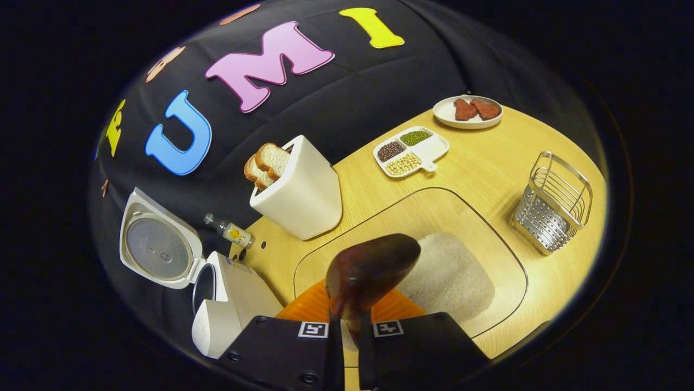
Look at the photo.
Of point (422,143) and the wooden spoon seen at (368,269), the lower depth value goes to the wooden spoon seen at (368,269).
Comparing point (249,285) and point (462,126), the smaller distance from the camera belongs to point (249,285).
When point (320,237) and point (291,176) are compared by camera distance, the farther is point (320,237).
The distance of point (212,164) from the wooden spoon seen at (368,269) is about 65.5 cm.
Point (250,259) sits 46.6 cm from the camera.
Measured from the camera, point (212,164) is 46.1 cm away.
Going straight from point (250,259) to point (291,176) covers 40.0 cm.
